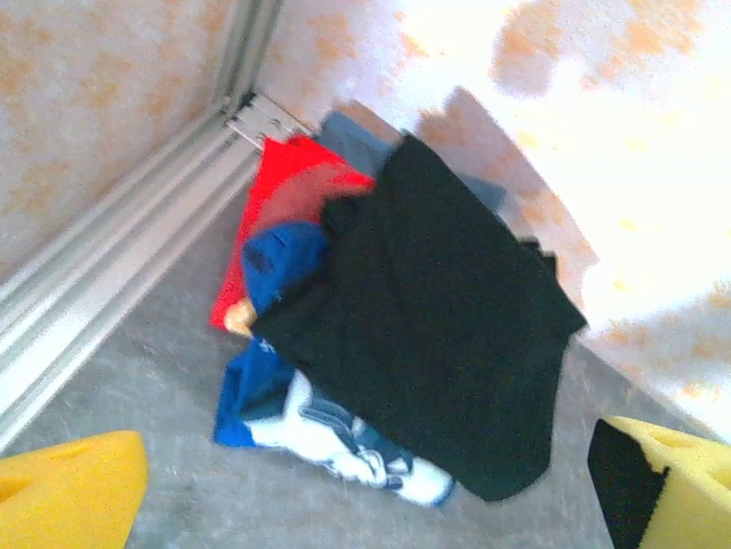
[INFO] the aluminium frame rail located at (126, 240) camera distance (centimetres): 39
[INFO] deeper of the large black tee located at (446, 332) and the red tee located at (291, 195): red tee
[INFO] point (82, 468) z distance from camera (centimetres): 8
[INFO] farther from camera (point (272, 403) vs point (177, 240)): point (177, 240)
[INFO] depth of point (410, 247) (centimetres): 29
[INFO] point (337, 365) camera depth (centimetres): 26
